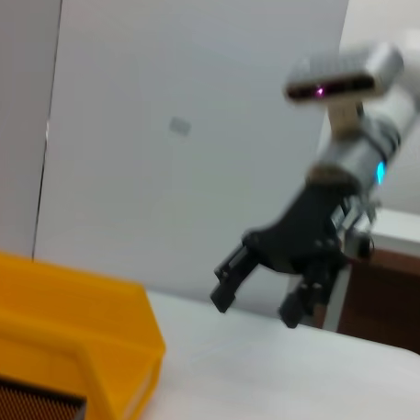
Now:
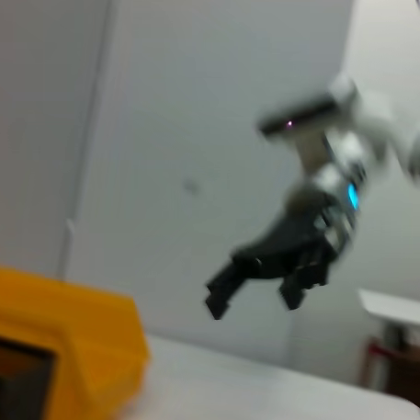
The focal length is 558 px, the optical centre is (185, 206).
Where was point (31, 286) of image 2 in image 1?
[20, 271]
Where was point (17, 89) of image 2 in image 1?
out of view
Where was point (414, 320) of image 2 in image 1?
[381, 232]
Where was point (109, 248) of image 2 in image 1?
[91, 197]
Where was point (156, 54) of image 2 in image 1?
out of view
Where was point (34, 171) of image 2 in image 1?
[2, 117]
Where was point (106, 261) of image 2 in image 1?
[87, 211]
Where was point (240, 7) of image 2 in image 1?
out of view
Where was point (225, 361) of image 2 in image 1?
[227, 318]
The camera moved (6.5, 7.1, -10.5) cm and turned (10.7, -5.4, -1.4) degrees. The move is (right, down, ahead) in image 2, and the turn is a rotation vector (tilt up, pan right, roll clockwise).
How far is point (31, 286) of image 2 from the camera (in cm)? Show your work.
In image 1: (20, 271)
Lens distortion: small
Corrected for the turn = (20, 271) rotated by (-10.7, 5.4, 1.4) degrees = (68, 374)
Parallax in y = 374 - 286 = 88 px
Pixels from centre = 374 - 206 = 168 px
Depth = (focal length * move down - pixels from centre * move ahead) / parallax = (558 * 7.1 - 168 * (-10.5)) / 88 = (3961.8 - (-1764)) / 88 = 5725.8 / 88 = 65.1 cm
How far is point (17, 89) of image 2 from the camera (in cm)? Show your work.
In image 1: out of view, so can't triangulate
Estimated depth ≈ 76.1 cm
